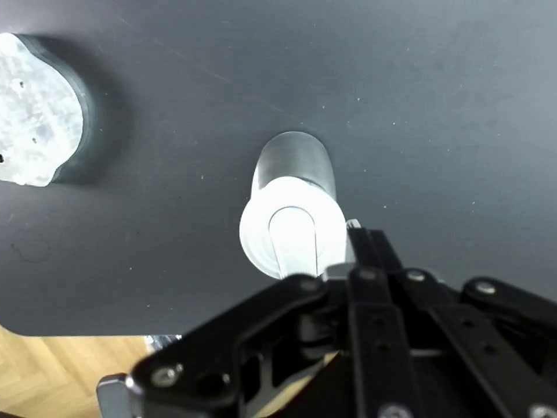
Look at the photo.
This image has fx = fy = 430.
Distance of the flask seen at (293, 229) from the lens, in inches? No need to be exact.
14 inches
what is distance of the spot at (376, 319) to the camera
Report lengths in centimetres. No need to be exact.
10 centimetres
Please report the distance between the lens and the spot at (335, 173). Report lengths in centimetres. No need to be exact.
58 centimetres
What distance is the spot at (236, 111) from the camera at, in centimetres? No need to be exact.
56 centimetres
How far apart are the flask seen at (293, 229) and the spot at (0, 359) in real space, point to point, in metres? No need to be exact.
1.71 metres
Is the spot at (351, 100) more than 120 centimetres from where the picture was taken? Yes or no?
no
